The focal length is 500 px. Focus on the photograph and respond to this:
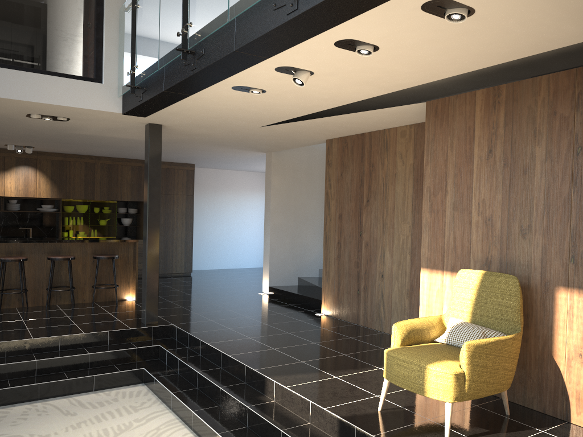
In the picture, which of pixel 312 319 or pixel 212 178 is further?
pixel 212 178

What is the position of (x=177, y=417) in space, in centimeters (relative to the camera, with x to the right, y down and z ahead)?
(-115, 193, 509)

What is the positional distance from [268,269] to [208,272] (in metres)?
3.72

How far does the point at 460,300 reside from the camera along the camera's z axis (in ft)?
14.1

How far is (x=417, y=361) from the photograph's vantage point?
364cm

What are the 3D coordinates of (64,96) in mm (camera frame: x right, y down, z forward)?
(-2574, -1464, 5729)

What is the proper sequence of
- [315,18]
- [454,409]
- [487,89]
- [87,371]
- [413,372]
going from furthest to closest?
[87,371], [487,89], [454,409], [413,372], [315,18]

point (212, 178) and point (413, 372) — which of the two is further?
point (212, 178)

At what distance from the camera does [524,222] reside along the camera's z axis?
4.16 m

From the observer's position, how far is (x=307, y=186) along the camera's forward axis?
9818 mm

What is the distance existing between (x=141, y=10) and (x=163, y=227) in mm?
7132

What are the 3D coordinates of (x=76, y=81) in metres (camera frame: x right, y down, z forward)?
(-2.47, -1.65, 5.79)

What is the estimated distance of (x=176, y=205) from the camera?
12.0m

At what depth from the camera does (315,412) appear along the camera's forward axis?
407cm

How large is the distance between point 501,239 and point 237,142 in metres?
5.05

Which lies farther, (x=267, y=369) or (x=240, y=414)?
(x=267, y=369)

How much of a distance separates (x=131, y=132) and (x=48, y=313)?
2911mm

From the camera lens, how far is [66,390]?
18.3 ft

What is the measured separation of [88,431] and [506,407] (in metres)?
3.70

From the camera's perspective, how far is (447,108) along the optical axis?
4830 mm

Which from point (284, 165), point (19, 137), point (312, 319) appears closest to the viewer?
point (312, 319)

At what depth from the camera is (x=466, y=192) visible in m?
4.64

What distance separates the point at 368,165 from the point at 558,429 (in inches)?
161
